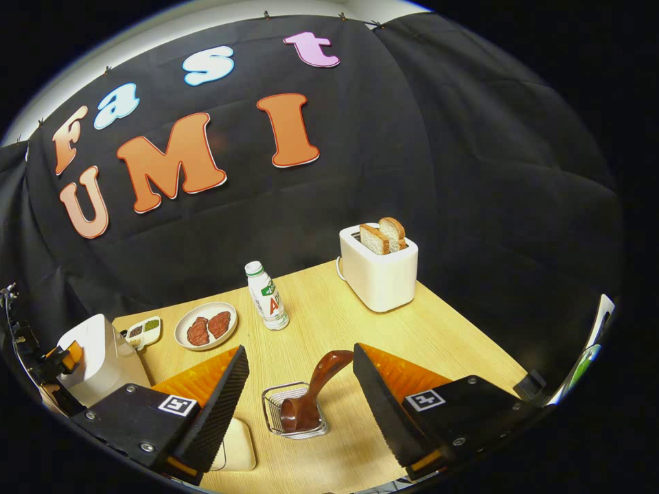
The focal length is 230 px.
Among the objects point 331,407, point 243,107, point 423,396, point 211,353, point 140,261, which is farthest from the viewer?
point 140,261

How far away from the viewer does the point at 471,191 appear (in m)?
0.661

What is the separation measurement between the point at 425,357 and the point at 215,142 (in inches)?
32.47

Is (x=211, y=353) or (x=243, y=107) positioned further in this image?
(x=243, y=107)

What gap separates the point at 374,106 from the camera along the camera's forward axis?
2.090 ft

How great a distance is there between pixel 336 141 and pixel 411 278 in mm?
536

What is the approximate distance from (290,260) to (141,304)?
0.712m

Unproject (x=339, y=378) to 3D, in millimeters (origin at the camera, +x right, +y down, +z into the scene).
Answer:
(26, 258, 322)

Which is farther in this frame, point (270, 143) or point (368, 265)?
point (270, 143)

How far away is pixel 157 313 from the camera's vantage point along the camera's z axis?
23.68 inches

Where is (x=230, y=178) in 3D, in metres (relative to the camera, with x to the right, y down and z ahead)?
(-0.302, -0.250, 0.613)

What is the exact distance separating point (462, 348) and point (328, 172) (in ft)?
2.192

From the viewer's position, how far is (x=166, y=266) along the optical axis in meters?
0.646

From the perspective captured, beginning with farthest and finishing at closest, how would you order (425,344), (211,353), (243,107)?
(243,107) > (211,353) > (425,344)

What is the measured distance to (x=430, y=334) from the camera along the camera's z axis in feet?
1.221

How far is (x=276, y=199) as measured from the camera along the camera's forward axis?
27.00 inches

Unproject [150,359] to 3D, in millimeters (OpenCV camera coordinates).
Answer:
(-476, 355, 377)

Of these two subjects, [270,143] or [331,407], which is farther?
[270,143]

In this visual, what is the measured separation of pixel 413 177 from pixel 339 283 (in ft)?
1.793

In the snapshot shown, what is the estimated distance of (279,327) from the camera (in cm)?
46.7

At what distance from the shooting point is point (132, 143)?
436 mm

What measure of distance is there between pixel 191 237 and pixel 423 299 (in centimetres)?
73.1

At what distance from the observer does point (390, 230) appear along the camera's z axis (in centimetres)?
44.4
